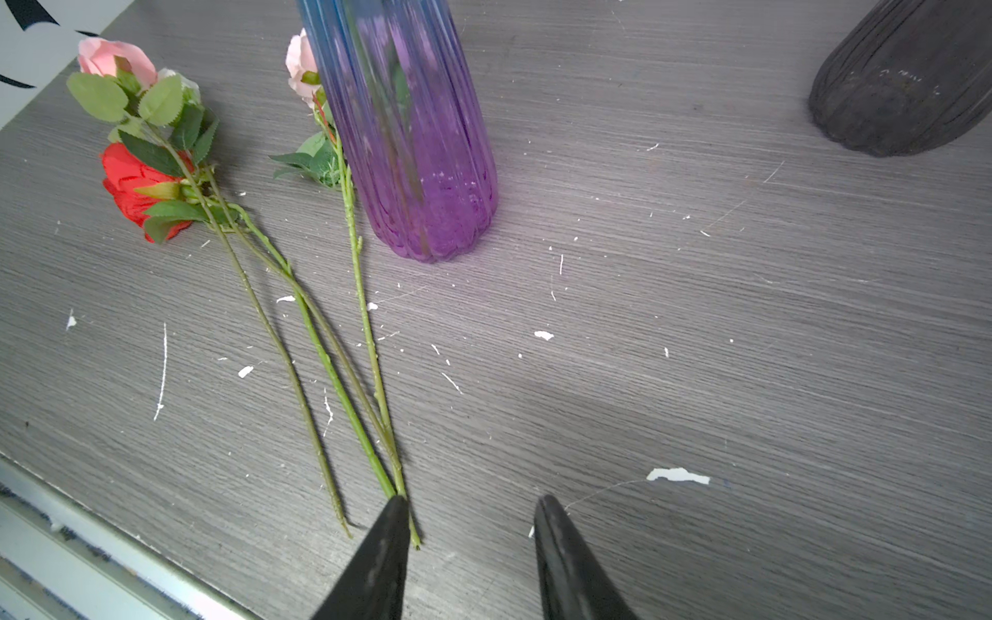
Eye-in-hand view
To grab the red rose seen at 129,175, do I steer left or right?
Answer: left
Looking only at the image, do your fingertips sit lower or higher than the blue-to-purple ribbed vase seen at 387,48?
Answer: Lower
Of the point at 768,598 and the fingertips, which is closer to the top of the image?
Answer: The fingertips
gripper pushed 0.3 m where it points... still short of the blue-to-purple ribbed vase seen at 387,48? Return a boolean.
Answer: False
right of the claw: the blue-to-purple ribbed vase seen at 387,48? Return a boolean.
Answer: False
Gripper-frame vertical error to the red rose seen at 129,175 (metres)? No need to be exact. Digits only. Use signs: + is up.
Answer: 0.05
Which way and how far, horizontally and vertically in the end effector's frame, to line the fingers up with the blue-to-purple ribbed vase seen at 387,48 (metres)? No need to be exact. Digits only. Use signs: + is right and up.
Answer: (-0.04, 0.12)
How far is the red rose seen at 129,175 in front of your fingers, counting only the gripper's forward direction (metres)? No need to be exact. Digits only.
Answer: 0.26
